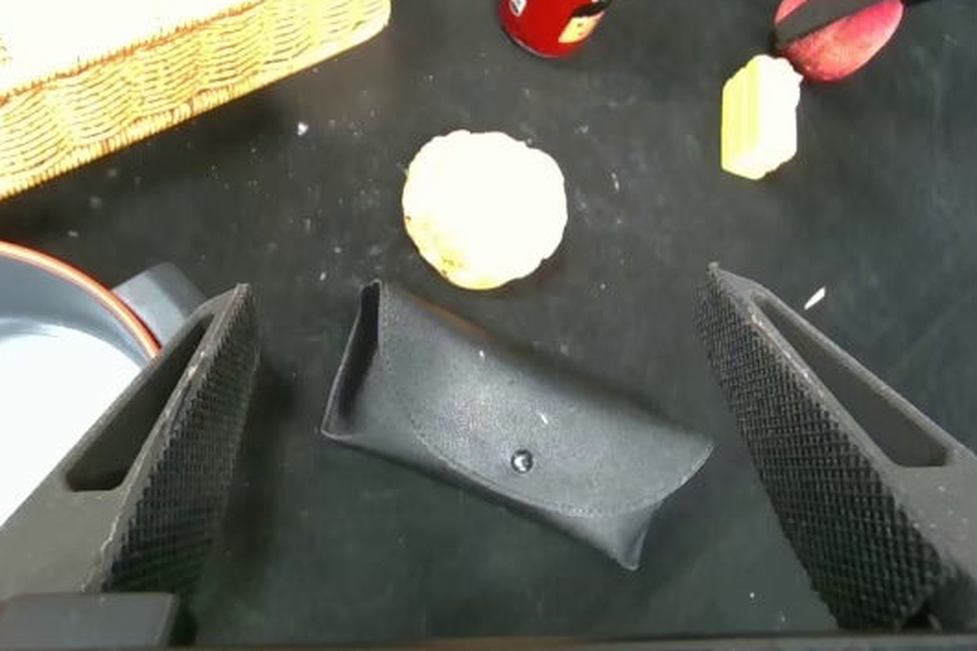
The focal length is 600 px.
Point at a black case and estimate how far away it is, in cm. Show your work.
Location: (517, 439)
Endpoints: (344, 353), (666, 495)
Apparent size = √((666 − 344)² + (495 − 353)²) = 352 px
Physical size ≈ 15.8 cm
Distance from the camera = focal length × physical size / apparent size = 600 × 15.8 / 352 = 26.9 cm
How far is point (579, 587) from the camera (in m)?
0.274
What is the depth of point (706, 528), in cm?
30.0
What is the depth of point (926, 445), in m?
0.078
